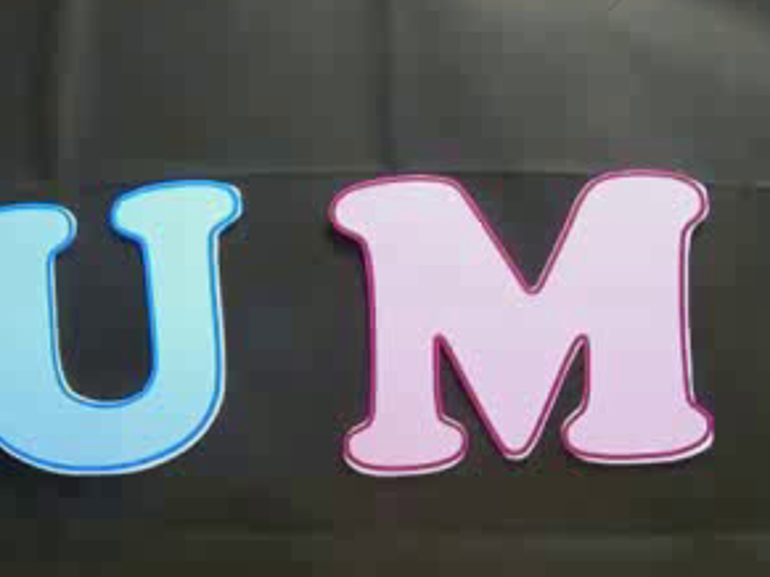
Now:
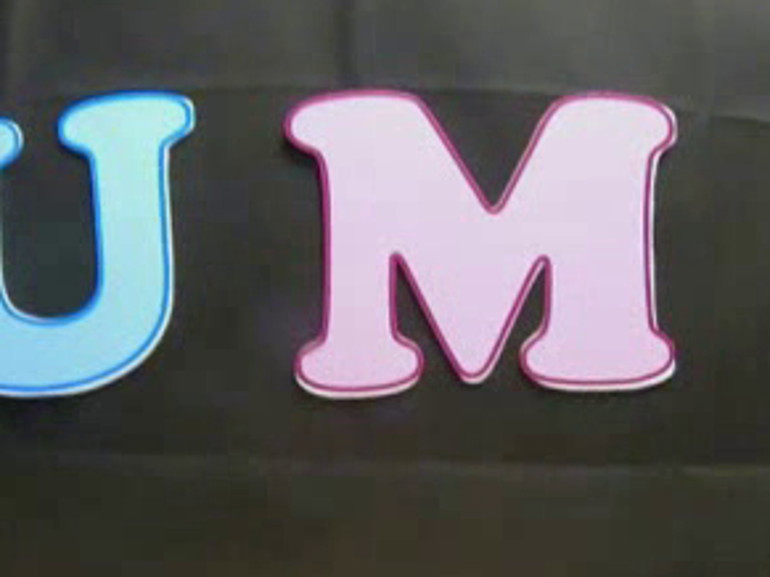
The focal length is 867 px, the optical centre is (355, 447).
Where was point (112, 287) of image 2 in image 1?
[166, 370]
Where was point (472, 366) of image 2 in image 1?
[515, 443]
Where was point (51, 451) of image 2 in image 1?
[110, 526]
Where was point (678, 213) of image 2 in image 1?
[713, 286]
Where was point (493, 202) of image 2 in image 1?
[532, 283]
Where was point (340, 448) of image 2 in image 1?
[388, 523]
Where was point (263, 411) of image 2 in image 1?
[313, 489]
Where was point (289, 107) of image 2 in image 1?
[333, 193]
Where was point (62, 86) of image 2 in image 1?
[112, 172]
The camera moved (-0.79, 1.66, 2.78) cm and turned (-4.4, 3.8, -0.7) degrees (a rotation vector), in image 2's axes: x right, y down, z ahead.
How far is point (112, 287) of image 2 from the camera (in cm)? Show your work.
Match in image 1: (166, 370)
Lens distortion: too large to triangulate
Depth ~ 73.2 cm
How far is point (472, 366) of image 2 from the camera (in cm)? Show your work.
Match in image 1: (515, 443)
Lens distortion: too large to triangulate
Depth ~ 73.6 cm
